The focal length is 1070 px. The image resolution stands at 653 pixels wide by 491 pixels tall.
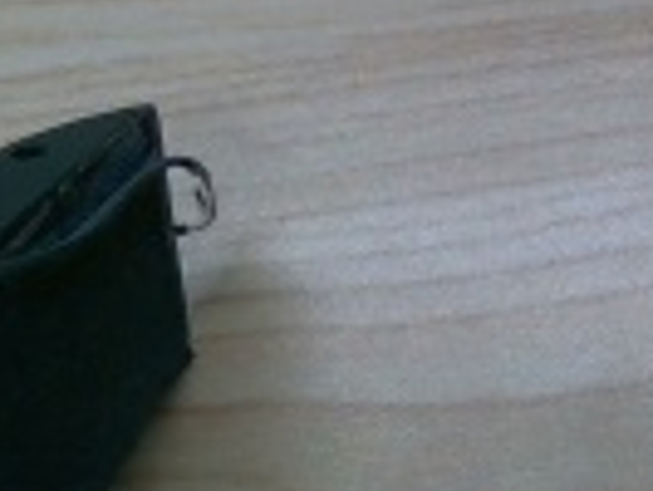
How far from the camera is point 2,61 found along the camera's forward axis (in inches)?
4.81

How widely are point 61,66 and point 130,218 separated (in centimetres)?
4.2

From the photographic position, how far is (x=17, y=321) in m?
0.074

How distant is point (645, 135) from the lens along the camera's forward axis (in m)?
0.102

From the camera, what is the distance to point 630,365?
0.316 feet

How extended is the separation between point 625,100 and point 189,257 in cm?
4.6

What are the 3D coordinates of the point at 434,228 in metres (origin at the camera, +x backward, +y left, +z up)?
(-0.105, -0.011, 0.002)

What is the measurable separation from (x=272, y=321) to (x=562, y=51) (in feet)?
0.129

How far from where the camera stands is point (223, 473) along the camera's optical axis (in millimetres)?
103

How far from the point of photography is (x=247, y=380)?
0.105m

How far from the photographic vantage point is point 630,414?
95 mm

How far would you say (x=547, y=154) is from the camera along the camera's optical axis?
4.11 inches

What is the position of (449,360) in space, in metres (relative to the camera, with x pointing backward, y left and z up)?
(-0.101, -0.012, -0.011)

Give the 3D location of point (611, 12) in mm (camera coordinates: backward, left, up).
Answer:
(-107, -30, 24)

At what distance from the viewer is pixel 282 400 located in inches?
4.09
